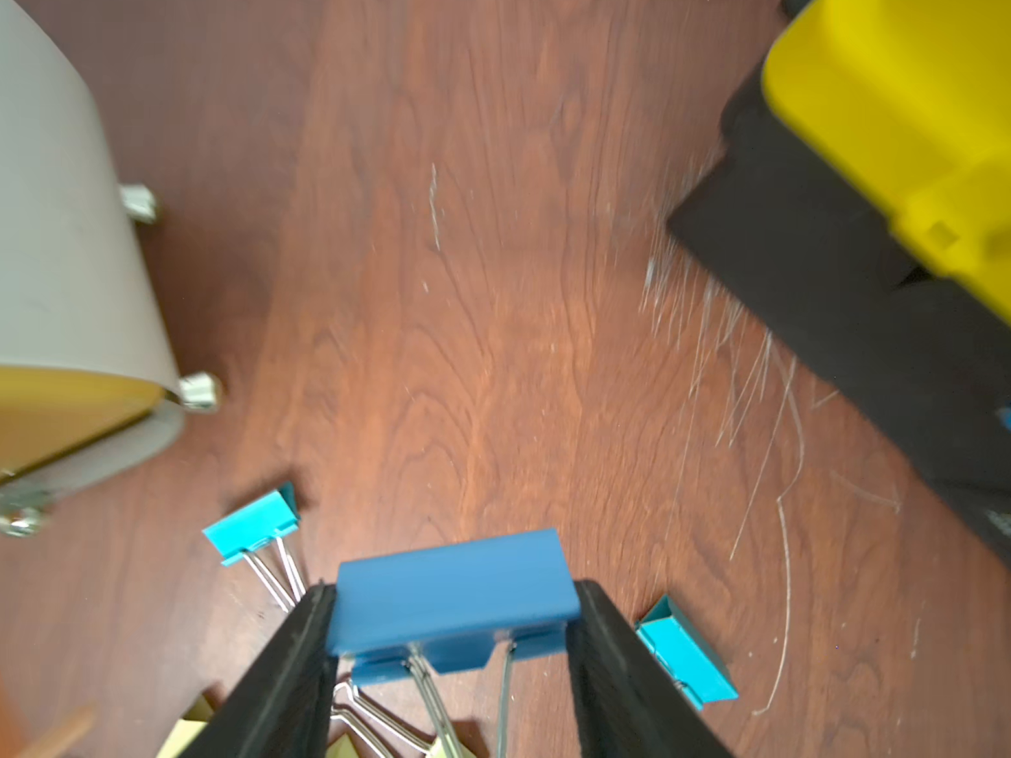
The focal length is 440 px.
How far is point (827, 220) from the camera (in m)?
0.162
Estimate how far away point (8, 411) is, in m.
0.133
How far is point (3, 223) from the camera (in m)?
0.141
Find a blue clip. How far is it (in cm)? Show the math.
Location: (452, 600)
Edges: (440, 548), (460, 670)
Size in the image = sqrt((460 - 440)^2 + (670 - 548)^2) = 124 px
Physical size: about 2.5 cm
Distance = focal length * physical size / size in the image = 440 * 2.5 / 124 = 8.9 cm
